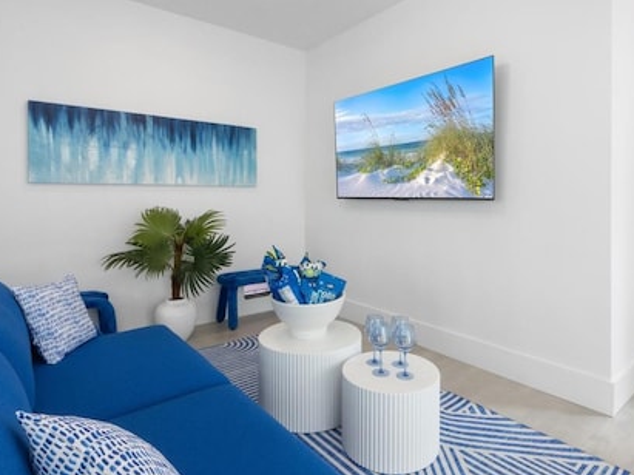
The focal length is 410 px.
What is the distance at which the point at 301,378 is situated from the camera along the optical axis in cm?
209

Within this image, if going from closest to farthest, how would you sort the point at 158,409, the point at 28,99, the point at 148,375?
the point at 158,409 < the point at 148,375 < the point at 28,99

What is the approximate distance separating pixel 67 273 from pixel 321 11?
9.72 feet

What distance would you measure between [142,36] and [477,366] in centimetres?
375

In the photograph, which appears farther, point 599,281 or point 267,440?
point 599,281

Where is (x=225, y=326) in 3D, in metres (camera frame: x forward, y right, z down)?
(3.98, -0.82, 0.82)

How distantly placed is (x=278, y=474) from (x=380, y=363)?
2.99ft

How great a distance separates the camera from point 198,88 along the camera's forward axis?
383 cm

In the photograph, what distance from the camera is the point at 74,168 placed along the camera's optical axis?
131 inches

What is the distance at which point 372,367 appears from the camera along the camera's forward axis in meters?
1.98

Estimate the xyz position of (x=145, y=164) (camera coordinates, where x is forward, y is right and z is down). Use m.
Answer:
(3.60, -1.42, -0.63)

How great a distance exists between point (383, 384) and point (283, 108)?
331 cm

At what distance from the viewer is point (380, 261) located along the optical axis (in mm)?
3660

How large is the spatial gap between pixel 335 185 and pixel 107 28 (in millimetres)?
2310

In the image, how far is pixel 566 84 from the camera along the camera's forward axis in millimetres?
2219

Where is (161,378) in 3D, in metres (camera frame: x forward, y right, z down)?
(1.90, -0.66, 0.61)

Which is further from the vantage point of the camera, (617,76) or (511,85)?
(511,85)

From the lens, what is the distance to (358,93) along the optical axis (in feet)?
12.3

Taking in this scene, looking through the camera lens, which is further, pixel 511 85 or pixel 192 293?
pixel 192 293

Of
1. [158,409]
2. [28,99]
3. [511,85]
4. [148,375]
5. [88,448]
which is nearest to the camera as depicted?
[88,448]

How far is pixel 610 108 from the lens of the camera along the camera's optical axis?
204cm

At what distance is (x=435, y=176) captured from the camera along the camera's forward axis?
2950 mm

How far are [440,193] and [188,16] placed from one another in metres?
2.75
